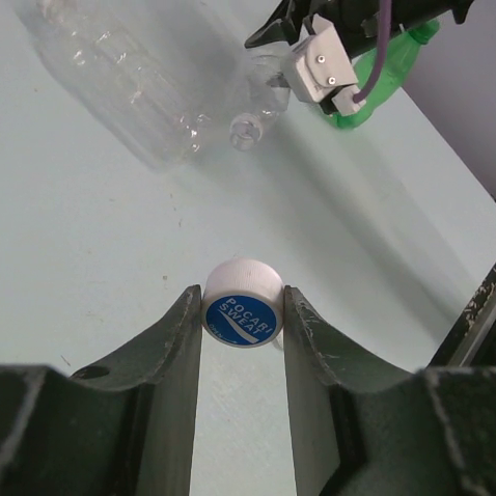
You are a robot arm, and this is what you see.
finger-to-green cap at (x=426, y=33) gap	42.4cm
left or right from the gripper to the green bottle	Right
the green bottle forward offset from the gripper tips along the tool axis	37.5cm
